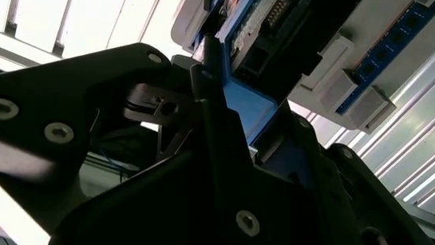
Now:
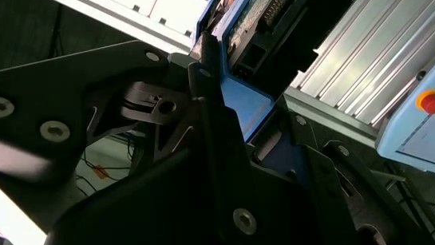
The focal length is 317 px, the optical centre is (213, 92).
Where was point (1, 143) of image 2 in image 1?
on the gripper
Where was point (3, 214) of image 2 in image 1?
on the gripper
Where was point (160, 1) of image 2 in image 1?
hidden
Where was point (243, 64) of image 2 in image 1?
moved
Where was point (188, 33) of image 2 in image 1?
hidden
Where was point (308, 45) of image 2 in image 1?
moved
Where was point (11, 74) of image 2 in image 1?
on the gripper
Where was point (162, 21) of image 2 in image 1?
hidden
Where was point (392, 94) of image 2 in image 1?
out of view
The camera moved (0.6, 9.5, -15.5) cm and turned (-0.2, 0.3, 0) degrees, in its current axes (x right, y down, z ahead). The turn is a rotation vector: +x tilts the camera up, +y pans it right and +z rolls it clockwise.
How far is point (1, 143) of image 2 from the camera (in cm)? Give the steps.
Same point in image 1: it moves with the camera, so can't triangulate
Depth by eye ≈ 6.4 cm
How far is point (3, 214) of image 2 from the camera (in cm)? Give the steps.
Same point in image 1: it moves with the camera, so can't triangulate
Depth by eye ≈ 6.9 cm
